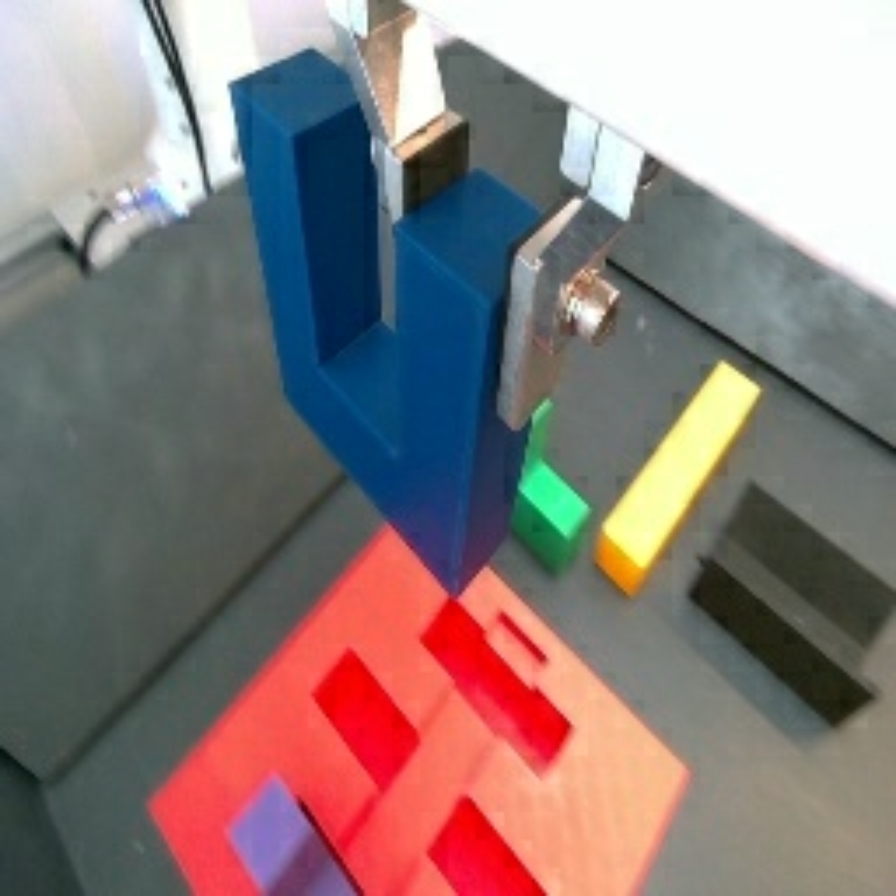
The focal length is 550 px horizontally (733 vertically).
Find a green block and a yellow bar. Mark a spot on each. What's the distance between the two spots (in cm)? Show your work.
Green block: pixel (551, 519), depth: about 42.7 cm
Yellow bar: pixel (656, 505), depth: about 44.0 cm
Offset in the image plane: about 8.8 cm
Depth offset = 44.0 - 42.7 = 1.3 cm
Total distance = sqrt(offset in the image plane^2 + depth offset^2) = sqrt(8.8^2 + 1.3^2) = 8.9 cm
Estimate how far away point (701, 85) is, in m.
0.066
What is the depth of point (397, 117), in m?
0.129
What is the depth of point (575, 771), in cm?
33.1
